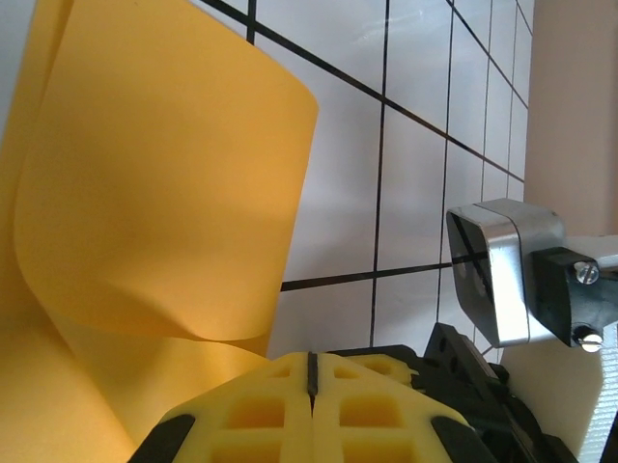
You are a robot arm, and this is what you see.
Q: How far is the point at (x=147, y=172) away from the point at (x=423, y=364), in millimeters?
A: Around 122 mm
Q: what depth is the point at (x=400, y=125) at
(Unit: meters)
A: Around 0.234 m
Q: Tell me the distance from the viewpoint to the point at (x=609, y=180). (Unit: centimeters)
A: Around 51.3 cm
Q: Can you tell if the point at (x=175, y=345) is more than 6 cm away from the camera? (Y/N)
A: Y
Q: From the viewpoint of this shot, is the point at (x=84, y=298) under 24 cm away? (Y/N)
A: Y
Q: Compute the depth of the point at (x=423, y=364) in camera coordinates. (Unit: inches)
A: Around 5.9 in
